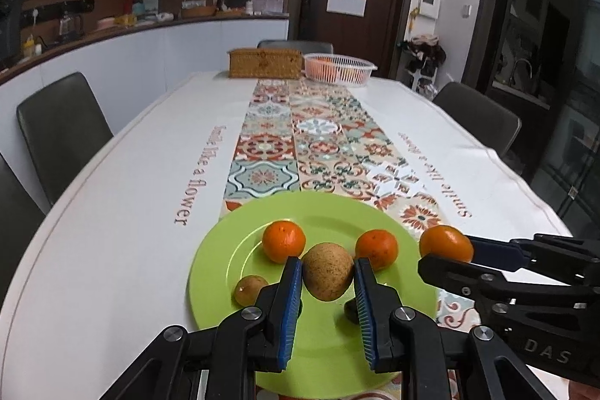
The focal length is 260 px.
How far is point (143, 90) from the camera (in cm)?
114.3
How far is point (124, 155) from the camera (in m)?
0.357
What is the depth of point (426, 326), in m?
0.068
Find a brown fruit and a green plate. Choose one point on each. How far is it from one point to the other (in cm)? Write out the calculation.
Brown fruit: at (326, 263), depth: about 10.8 cm
Green plate: at (326, 367), depth: about 15.6 cm
Difference across the image: about 9.1 cm
Depth difference = 15.6 - 10.8 = 4.8 cm
Distance = sqrt(difference across the image^2 + depth difference^2) = sqrt(9.1^2 + 4.8^2) = 10.3 cm
